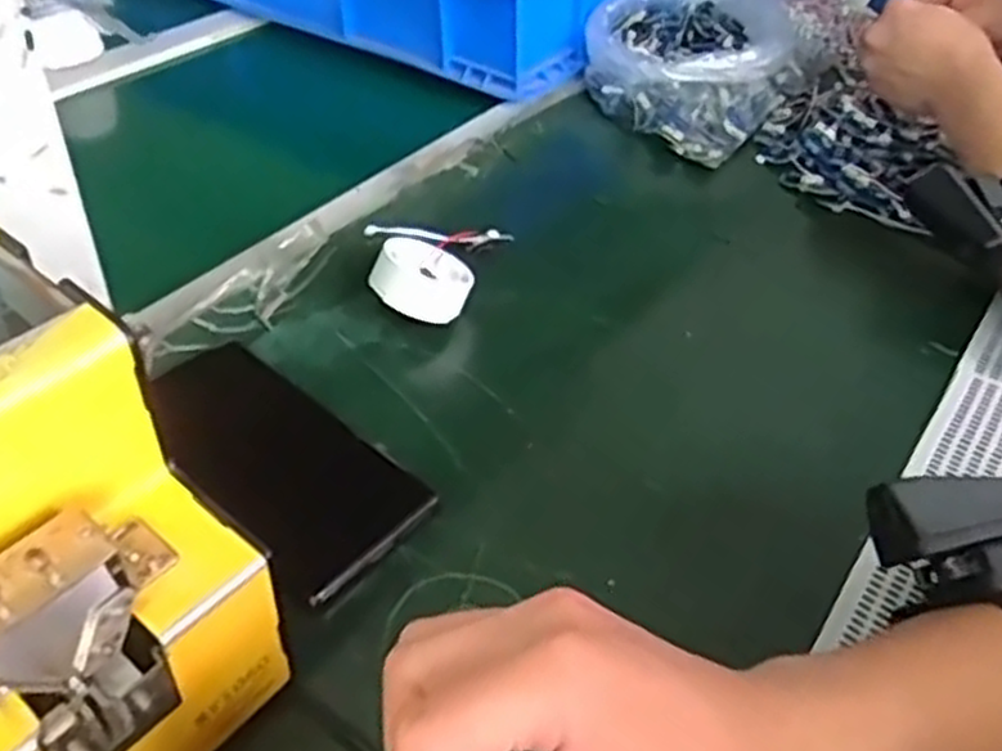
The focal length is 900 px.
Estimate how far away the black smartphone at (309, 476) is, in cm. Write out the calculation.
Edge pixels: (193, 358), (376, 563)
Actual size across the line of sight ≈ 13.2 cm
Size in the image = √((376 - 193)² + (563 - 358)²) = 275 px
Distance = focal length × actual size / size in the image = 900 × 13.2 / 275 = 43.2 cm
